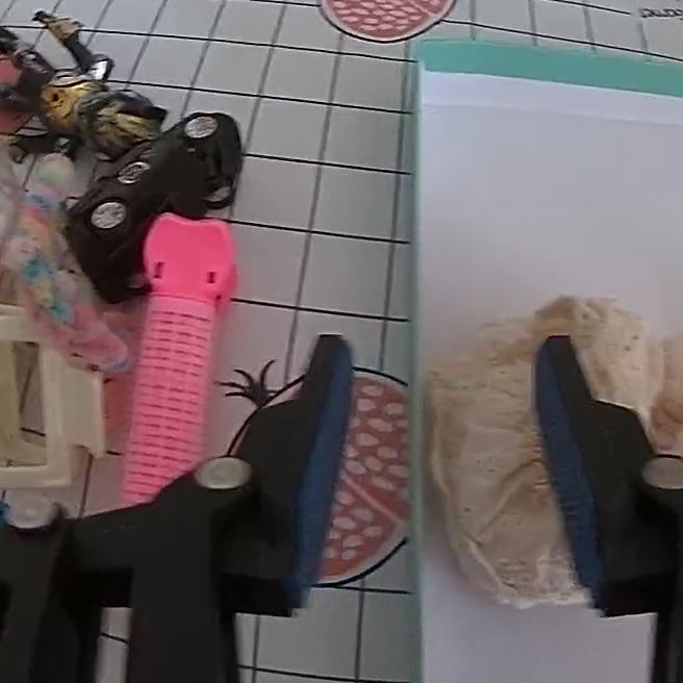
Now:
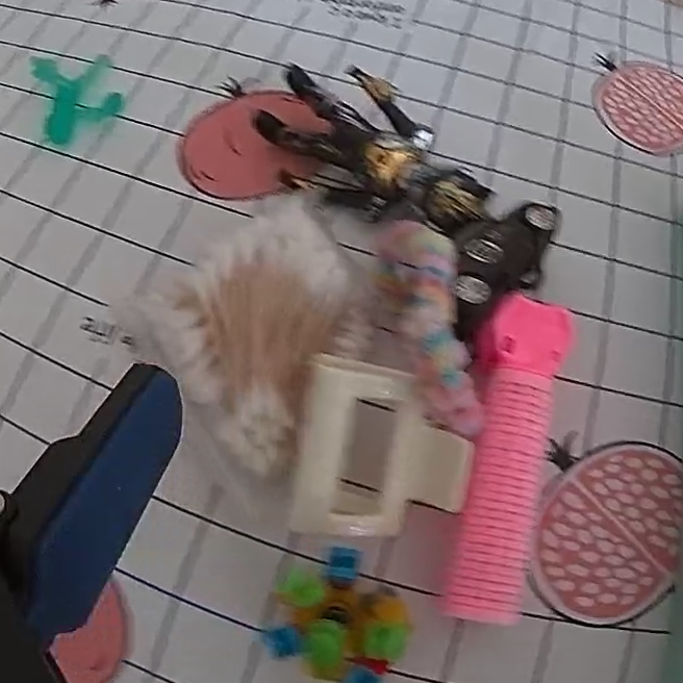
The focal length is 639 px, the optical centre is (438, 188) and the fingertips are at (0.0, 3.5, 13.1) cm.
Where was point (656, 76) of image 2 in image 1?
out of view
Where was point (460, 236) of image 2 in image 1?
[121, 162]
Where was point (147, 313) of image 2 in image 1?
out of view
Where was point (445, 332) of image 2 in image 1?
[39, 262]
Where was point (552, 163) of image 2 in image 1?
[261, 71]
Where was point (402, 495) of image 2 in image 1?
[65, 440]
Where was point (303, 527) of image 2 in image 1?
out of view
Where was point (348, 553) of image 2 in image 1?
out of view
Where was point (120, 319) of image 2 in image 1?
out of view
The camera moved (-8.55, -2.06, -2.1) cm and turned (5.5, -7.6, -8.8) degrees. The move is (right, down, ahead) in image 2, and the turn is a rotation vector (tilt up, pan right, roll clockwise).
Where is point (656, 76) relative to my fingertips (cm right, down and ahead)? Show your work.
Same point in image 1: out of view, so can't triangulate
Depth ≈ 34.0 cm
Right of the camera ≈ 12.2 cm
Down from the camera ≈ -6.3 cm
From the fingertips = (right, down, depth) - fingertips = (12.2, -6.3, 34.0) - (0.0, 3.5, 13.1) = (12.2, -9.8, 20.9) cm
Between the fingers? no
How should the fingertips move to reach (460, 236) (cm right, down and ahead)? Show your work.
Same point in image 1: (121, 162)
Lens distortion: too large to triangulate
Depth ≈ 22.6 cm
Right of the camera = (x - centre x) · depth / focal length = (460 - 438) · 22.6 / 639 = 0.8 cm
Down from the camera = (y - centre y) · depth / focal length = (236 - 188) · 22.6 / 639 = 1.7 cm
From the fingertips = (right, down, depth) - fingertips = (0.8, 1.7, 22.6) - (0.0, 3.5, 13.1) = (0.8, -1.8, 9.5) cm
Between the fingers? no
